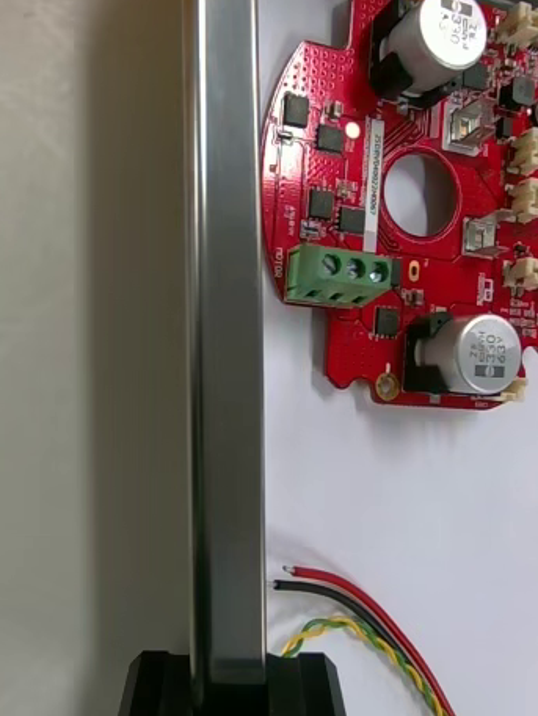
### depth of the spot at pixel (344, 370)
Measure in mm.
~154mm

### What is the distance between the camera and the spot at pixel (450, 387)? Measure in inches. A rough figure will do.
~6in

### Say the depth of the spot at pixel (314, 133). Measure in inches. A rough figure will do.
~6in

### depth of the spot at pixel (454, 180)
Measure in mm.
~170mm

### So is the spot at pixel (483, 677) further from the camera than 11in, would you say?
no

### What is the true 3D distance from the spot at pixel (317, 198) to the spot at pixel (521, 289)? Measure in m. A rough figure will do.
~0.07m

